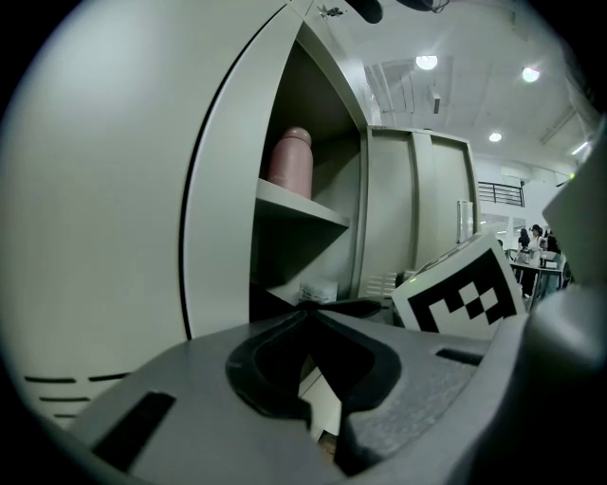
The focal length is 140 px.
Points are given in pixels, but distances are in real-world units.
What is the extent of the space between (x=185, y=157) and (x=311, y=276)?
38.1 centimetres

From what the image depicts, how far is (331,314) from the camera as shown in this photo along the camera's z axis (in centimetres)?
9.5

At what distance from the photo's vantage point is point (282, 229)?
1.513 ft

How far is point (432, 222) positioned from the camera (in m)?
0.223

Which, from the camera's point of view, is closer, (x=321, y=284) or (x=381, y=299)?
(x=381, y=299)

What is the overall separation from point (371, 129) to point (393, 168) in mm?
101

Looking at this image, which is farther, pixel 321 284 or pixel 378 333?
pixel 321 284

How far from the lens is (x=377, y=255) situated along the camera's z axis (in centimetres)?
27.5

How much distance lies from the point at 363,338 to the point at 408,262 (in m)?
0.257

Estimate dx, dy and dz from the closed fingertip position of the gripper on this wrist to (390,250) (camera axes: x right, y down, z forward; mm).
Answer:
(165, -35, 154)

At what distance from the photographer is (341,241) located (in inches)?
13.34

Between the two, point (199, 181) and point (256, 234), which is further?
point (256, 234)

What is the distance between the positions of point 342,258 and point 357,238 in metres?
0.065

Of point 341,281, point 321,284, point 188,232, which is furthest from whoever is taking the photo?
point 341,281

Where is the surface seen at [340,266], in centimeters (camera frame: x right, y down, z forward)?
(8.7, 6.2, 34.1)

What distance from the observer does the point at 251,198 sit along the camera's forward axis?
65mm

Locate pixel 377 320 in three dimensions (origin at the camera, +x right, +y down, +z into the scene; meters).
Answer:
(0.060, 0.065, 0.102)

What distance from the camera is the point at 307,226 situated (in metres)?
0.400

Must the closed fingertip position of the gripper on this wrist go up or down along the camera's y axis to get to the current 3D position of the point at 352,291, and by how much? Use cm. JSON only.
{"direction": "down", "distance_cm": 5.9}

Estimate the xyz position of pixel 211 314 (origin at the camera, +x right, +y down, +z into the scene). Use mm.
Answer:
(-41, 32, 53)

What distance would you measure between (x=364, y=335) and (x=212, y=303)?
0.076 meters

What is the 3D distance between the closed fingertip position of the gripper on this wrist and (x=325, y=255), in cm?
26.0

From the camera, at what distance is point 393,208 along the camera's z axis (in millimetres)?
259

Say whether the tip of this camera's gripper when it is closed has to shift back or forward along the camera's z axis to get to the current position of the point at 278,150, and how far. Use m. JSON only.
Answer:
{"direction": "forward", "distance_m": 0.093}

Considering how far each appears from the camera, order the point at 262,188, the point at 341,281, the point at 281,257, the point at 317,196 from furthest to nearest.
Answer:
the point at 281,257
the point at 317,196
the point at 341,281
the point at 262,188

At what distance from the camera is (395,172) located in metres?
0.252
